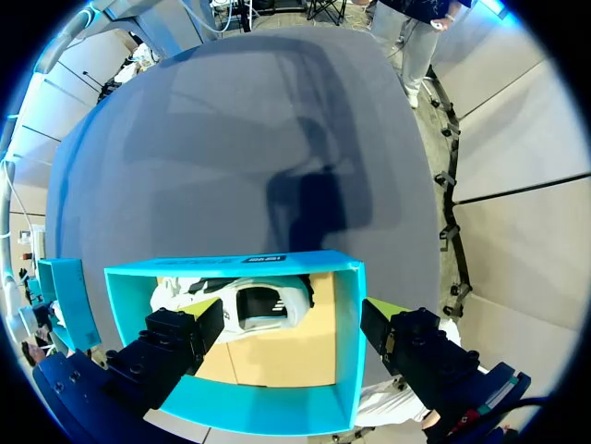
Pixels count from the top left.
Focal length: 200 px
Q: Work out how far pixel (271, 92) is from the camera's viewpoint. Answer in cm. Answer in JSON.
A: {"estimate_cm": 34.4}
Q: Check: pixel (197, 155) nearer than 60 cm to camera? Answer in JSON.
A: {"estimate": true}
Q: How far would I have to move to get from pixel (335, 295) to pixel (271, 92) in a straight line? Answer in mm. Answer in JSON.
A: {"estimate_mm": 421}
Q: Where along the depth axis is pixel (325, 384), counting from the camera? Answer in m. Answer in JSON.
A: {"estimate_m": 0.309}
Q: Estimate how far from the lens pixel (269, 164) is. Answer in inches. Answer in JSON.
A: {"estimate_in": 13.3}
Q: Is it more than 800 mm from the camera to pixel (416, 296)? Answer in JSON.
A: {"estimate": false}
